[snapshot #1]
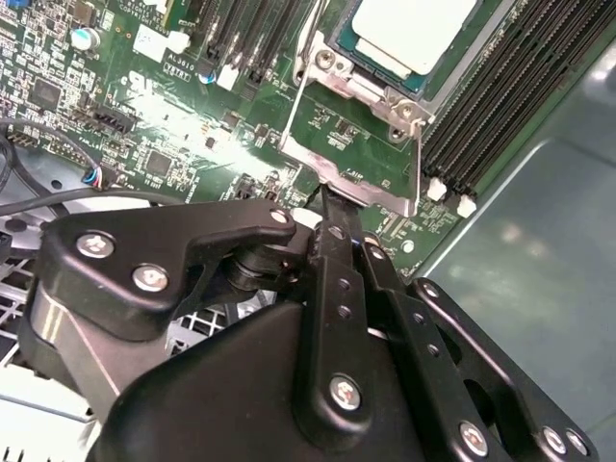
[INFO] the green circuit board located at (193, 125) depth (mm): 190
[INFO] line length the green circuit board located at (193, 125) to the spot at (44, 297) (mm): 138
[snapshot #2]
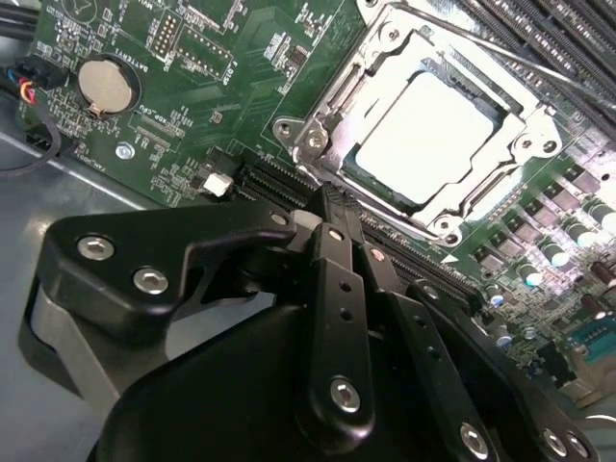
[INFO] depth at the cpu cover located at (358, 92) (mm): 141
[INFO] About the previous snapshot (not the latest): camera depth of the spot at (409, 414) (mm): 73
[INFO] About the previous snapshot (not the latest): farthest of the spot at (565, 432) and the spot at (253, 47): spot at (253, 47)
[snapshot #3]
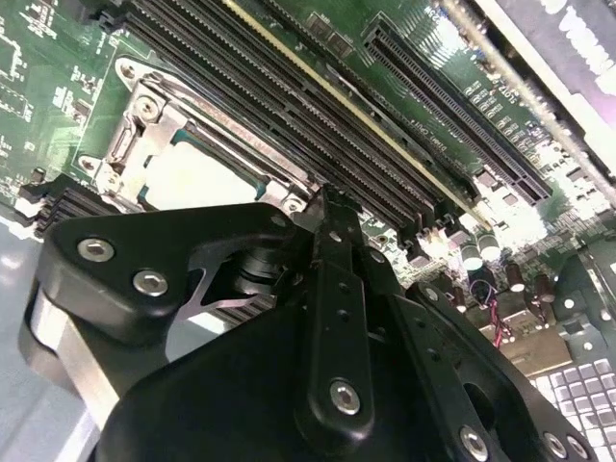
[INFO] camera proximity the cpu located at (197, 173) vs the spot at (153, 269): spot at (153, 269)
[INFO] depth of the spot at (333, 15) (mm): 119
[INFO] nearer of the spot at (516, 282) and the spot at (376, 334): spot at (376, 334)
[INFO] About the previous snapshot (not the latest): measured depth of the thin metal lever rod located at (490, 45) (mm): 135
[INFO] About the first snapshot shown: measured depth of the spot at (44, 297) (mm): 68
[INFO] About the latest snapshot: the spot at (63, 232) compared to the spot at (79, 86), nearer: spot at (63, 232)
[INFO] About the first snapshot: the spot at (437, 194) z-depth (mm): 193
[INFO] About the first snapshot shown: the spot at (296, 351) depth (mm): 74
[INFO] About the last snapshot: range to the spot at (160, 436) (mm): 52
